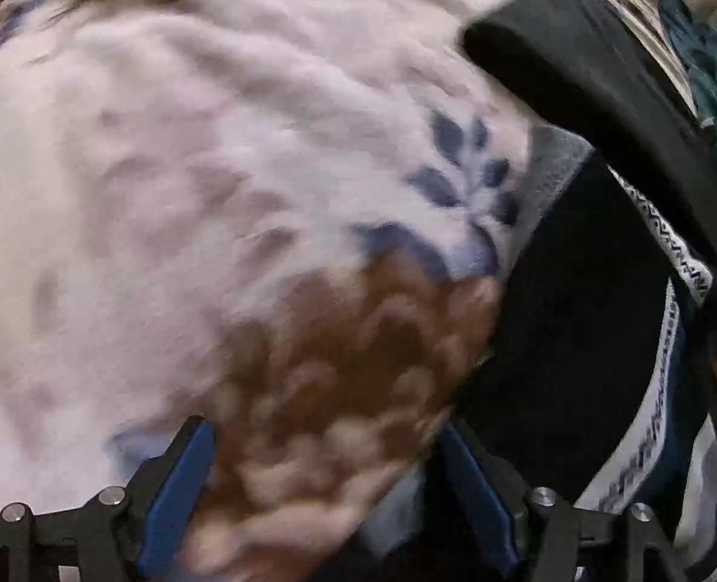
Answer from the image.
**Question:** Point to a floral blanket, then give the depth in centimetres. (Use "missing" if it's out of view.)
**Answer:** (126, 200), 11.4 cm

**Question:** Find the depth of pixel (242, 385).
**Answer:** 11.0 cm

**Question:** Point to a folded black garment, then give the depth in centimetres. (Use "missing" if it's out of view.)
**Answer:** (599, 73), 15.4 cm

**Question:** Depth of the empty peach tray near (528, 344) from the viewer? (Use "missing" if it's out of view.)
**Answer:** missing

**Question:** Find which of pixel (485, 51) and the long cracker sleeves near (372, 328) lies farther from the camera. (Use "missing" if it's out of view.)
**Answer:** missing

